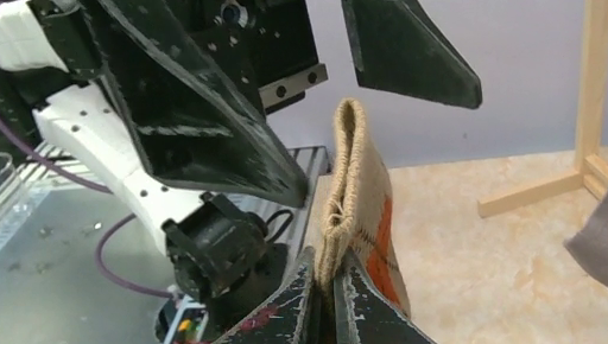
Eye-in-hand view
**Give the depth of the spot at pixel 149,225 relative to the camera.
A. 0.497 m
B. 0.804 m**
A

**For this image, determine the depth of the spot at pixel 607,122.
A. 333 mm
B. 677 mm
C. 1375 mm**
B

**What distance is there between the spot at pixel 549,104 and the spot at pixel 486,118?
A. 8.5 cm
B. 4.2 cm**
A

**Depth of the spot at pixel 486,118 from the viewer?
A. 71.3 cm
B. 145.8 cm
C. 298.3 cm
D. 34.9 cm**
A

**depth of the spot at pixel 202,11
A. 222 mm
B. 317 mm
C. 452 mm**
A

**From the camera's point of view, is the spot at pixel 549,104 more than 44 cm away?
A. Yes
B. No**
A

